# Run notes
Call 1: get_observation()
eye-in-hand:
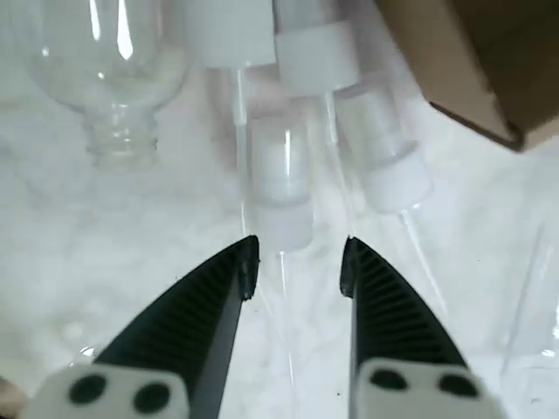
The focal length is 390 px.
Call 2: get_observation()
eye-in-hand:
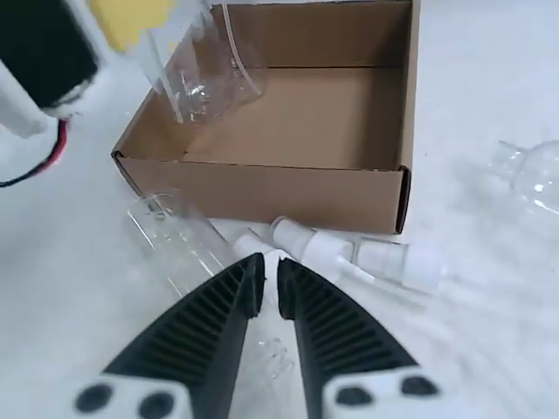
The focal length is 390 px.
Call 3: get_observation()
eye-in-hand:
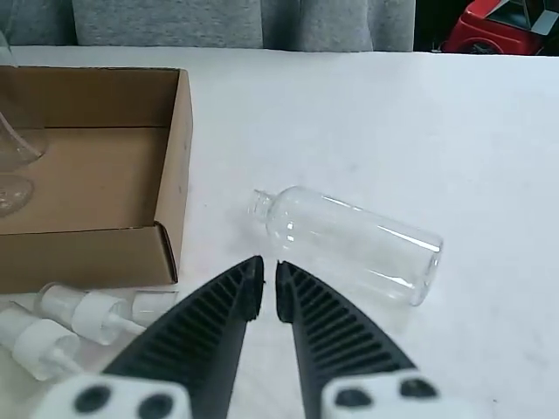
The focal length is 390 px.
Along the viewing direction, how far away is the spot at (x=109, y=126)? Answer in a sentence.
The camera's distance to the spot at (x=109, y=126) comes out to 37.3 cm.
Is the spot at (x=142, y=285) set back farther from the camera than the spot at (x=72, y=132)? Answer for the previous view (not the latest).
No.
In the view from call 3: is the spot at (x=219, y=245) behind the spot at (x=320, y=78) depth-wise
No.
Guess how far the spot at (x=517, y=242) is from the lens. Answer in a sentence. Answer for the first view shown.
In camera coordinates, the spot at (x=517, y=242) has a depth of 18.1 cm.
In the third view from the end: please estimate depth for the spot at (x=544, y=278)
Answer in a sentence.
Looking through the camera, the spot at (x=544, y=278) is about 19.2 cm away.
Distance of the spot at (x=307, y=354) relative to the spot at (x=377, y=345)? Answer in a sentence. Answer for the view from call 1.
The spot at (x=377, y=345) and the spot at (x=307, y=354) are 11.9 cm apart.
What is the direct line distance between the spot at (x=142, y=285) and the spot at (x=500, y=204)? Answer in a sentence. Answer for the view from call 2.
The estimated distance from the spot at (x=500, y=204) to the spot at (x=142, y=285) is 24.4 cm.
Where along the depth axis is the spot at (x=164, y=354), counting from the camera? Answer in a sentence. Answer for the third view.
Looking through the camera, the spot at (x=164, y=354) is about 8.9 cm away.
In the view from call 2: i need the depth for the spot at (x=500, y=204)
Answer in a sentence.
The distance from the camera to the spot at (x=500, y=204) is 26.5 cm.
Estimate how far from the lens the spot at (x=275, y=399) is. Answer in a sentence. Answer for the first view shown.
The spot at (x=275, y=399) is at a depth of 20.6 cm.
